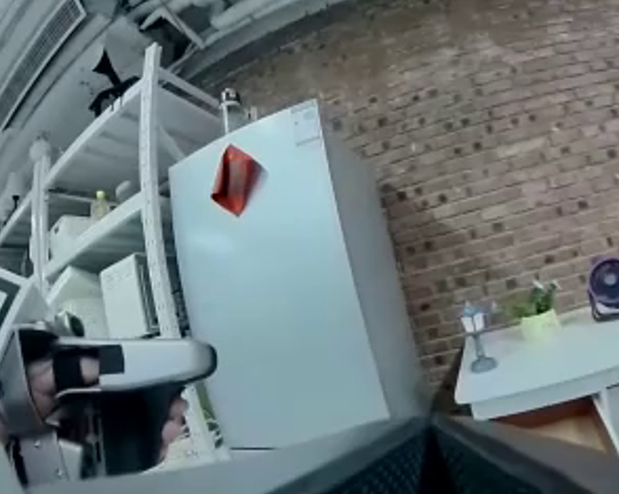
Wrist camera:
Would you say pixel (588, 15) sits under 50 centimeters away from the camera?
no
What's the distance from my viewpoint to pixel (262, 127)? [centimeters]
84.8 centimeters
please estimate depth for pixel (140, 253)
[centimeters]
109.0 centimeters
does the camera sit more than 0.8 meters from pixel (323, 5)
yes
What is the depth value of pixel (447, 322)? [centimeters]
115.1 centimeters
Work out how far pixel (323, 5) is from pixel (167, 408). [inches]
76.2 inches
